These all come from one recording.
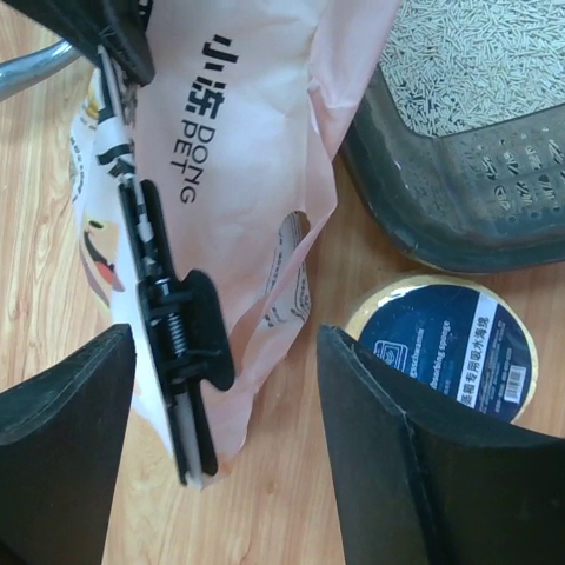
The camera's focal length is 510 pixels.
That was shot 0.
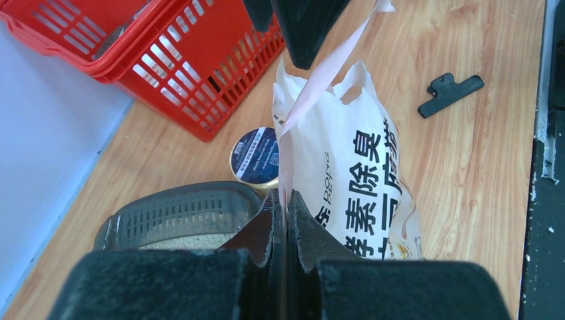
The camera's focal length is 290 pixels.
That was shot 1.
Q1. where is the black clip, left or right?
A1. Right.

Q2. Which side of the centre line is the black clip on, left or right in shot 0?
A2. Left.

